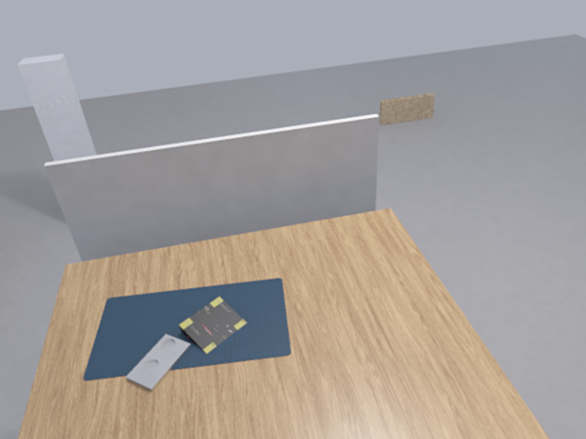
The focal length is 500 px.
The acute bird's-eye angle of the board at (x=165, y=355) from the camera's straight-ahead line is 30 degrees.
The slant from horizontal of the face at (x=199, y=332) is 16 degrees.
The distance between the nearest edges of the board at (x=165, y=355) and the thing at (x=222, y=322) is 9 mm.
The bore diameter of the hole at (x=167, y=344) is 35 mm.
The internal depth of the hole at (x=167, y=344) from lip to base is 6 mm.
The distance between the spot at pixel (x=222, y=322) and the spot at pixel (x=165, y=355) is 144 mm.
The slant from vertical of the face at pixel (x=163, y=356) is 90 degrees.
